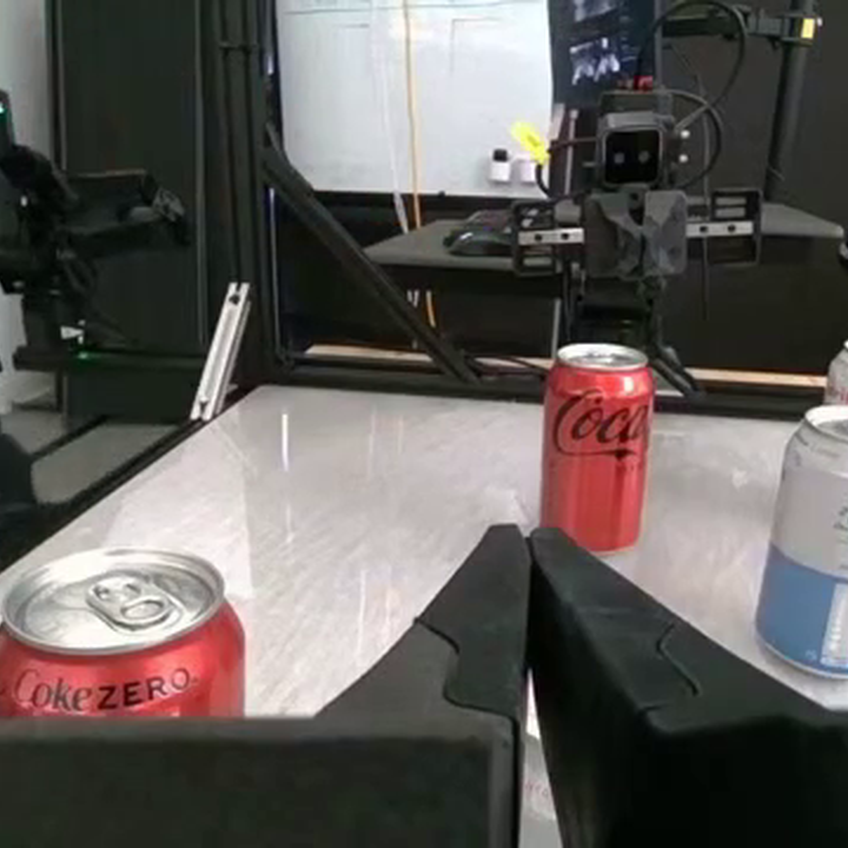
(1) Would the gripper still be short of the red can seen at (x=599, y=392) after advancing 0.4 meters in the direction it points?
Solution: no
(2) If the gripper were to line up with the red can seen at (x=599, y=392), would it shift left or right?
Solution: Right, no doubt.
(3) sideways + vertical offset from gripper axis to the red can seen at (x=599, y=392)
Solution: It's 0.066 meters right and 0.071 meters down in the gripper's frame.
